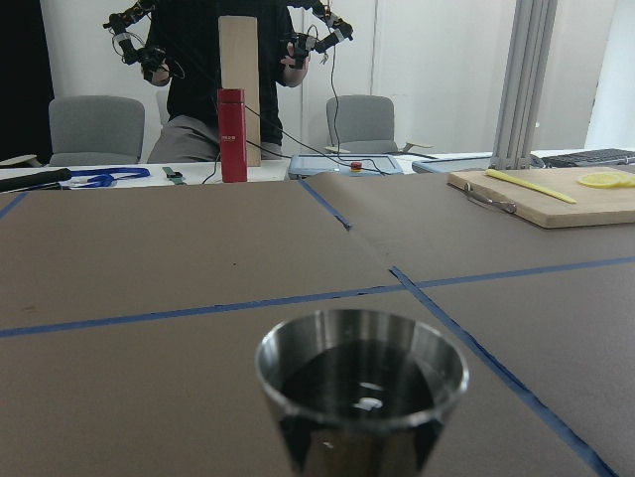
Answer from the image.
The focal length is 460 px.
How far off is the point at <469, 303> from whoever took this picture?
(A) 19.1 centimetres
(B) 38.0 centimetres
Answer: B
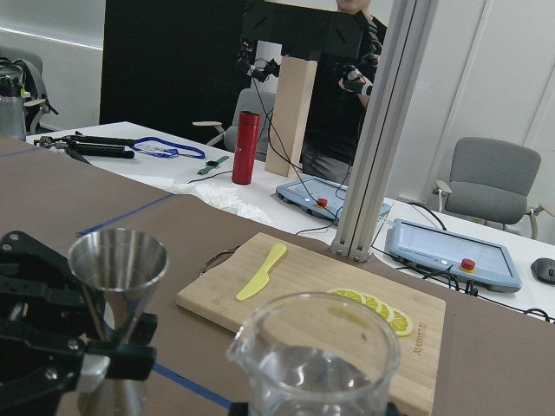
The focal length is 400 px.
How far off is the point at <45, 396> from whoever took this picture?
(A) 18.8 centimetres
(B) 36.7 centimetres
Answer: A
